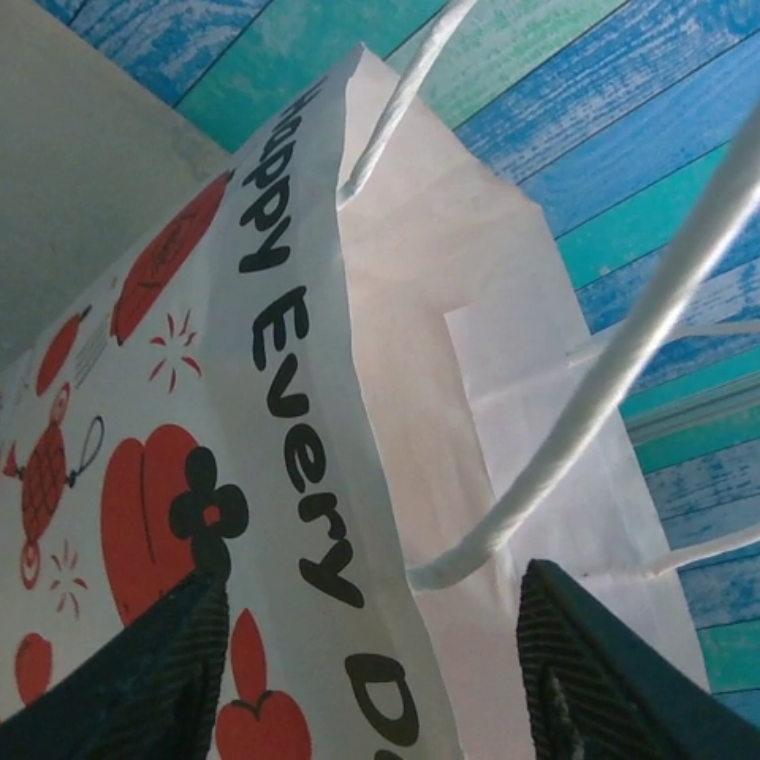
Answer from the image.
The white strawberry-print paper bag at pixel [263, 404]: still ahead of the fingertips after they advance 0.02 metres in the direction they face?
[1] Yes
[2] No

1

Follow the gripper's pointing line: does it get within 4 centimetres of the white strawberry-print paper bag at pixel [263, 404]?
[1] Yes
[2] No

1

